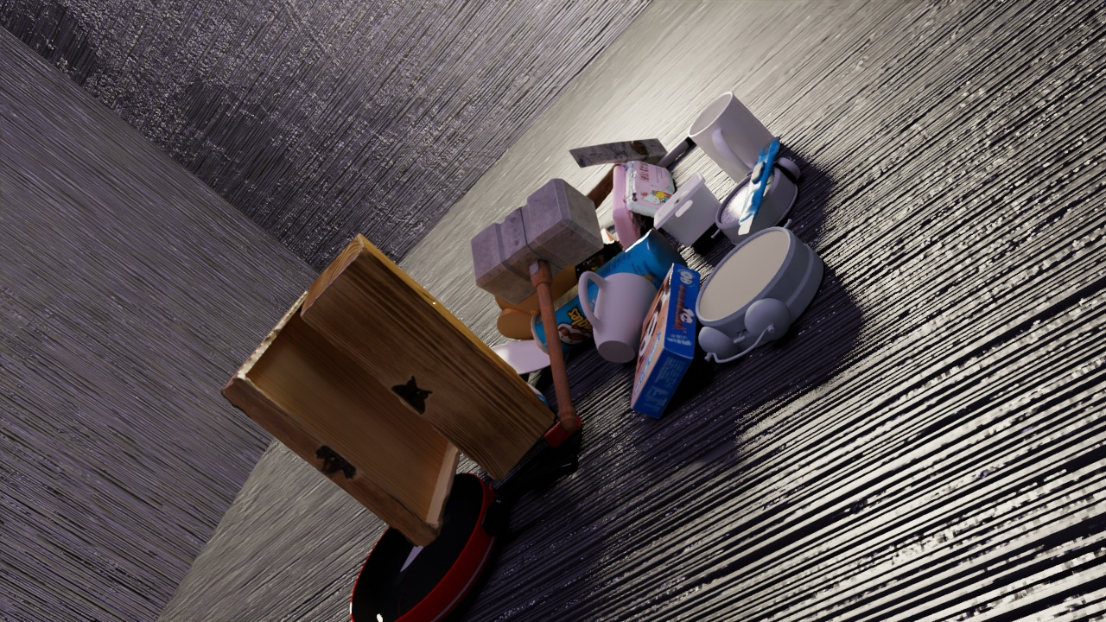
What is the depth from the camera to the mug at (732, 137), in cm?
99.3
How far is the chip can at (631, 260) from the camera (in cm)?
102.7
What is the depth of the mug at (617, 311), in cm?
91.9
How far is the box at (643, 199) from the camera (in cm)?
118.5
